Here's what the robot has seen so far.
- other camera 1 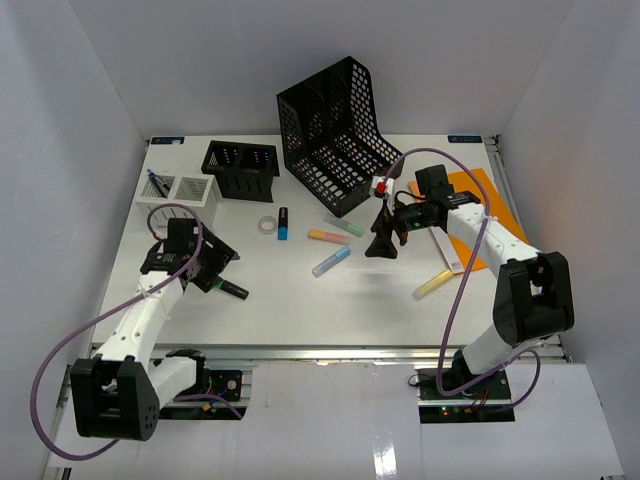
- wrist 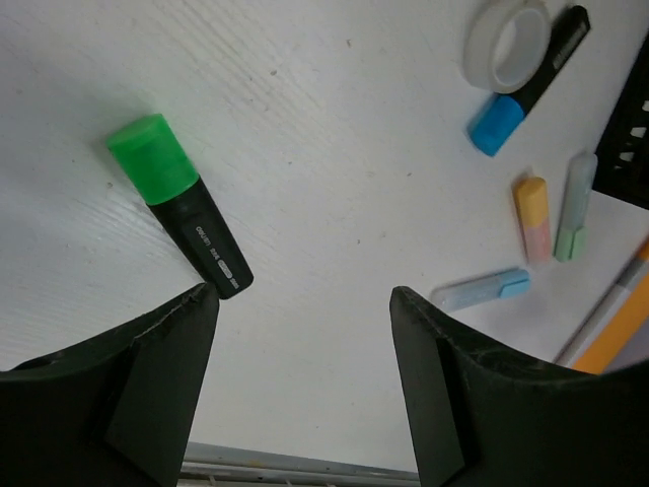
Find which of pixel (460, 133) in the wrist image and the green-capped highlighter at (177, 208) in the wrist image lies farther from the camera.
pixel (460, 133) in the wrist image

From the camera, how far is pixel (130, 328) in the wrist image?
9.8 centimetres

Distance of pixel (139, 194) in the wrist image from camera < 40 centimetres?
yes

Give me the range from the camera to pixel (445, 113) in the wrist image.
25.2 centimetres

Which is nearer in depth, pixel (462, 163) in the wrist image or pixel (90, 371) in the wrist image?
pixel (90, 371) in the wrist image

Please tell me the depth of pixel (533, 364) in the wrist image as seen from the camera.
7.4 centimetres

